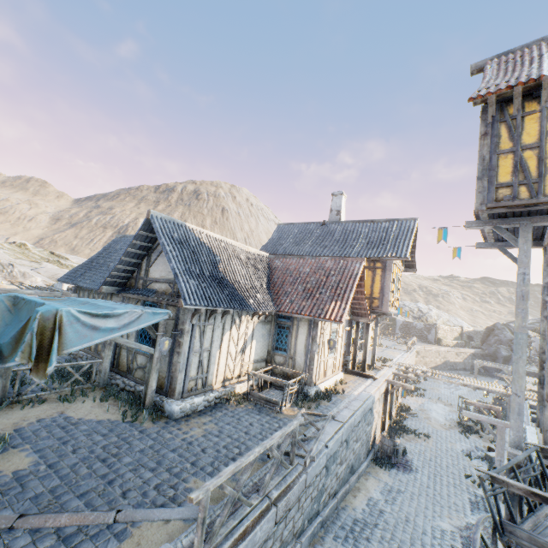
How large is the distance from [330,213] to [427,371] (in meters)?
13.0

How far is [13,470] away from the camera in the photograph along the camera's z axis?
5.33 meters

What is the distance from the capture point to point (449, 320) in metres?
52.8

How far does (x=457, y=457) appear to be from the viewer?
14.7 metres

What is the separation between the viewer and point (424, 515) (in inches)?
376

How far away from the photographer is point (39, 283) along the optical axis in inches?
724

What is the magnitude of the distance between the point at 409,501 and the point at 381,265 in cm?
1078

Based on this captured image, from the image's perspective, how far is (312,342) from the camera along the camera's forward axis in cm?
1193

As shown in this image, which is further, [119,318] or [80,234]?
[80,234]

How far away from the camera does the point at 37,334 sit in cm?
595

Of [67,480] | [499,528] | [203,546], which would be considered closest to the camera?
[203,546]

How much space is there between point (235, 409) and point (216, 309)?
138 inches

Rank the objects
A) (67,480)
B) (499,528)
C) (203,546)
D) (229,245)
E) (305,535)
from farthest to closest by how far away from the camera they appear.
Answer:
(229,245), (305,535), (67,480), (499,528), (203,546)

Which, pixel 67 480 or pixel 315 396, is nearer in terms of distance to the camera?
pixel 67 480

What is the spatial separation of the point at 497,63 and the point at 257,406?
555 inches

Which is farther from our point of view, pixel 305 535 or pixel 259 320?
pixel 259 320

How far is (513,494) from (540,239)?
293 inches

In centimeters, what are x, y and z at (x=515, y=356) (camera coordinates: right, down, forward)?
(612, 210, 695)

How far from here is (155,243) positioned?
34.9ft

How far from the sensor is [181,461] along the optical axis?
6238 mm

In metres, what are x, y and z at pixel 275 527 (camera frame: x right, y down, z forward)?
(0.03, 5.09, 5.49)

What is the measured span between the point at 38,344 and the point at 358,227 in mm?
17394

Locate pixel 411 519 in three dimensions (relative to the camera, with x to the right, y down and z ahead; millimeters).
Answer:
(4557, 8135, 9086)
